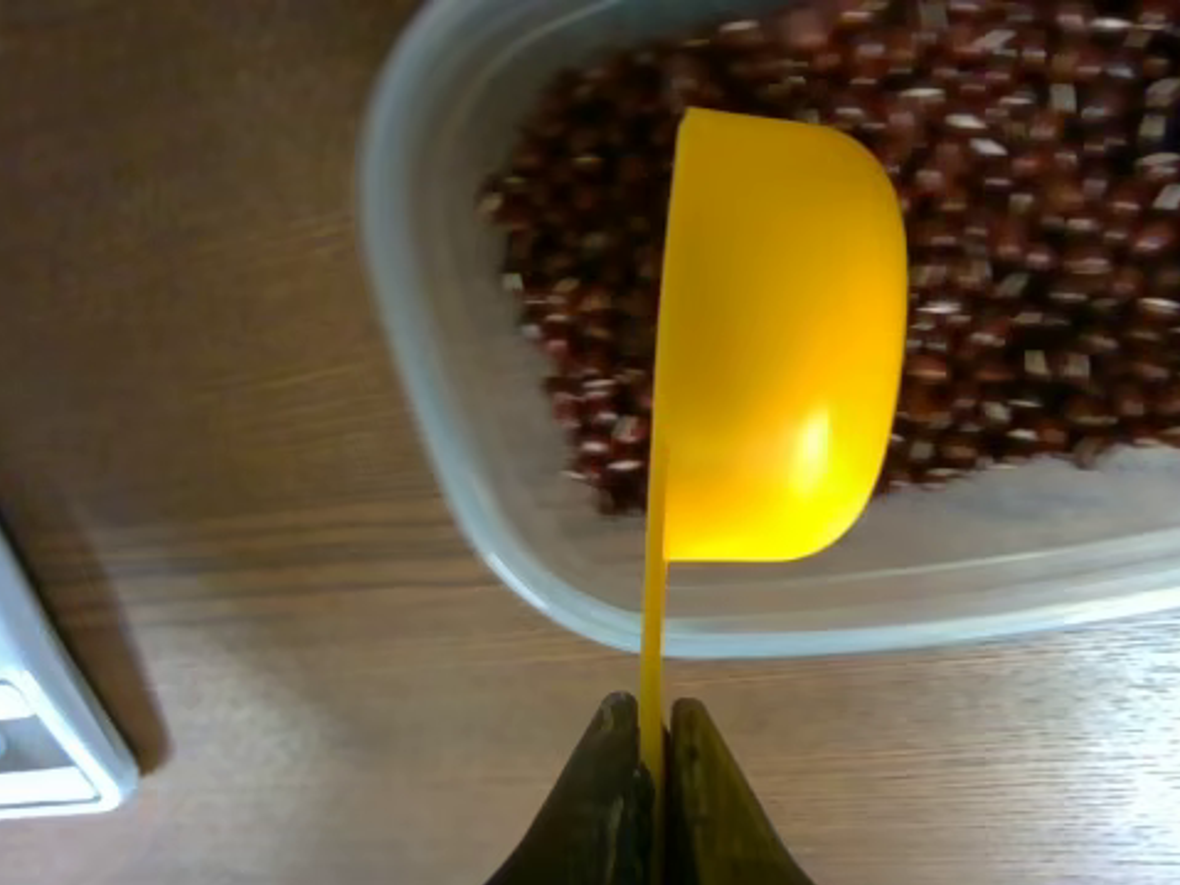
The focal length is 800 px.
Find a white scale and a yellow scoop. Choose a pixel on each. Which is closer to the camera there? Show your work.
White scale: pixel (6, 750), depth ≈ 27.3 cm
Yellow scoop: pixel (782, 297), depth ≈ 10.2 cm
Compare the depths: 10.2 < 27.3
Answer: yellow scoop
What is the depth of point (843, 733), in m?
0.229
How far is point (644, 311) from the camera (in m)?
0.146
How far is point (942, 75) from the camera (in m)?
0.135
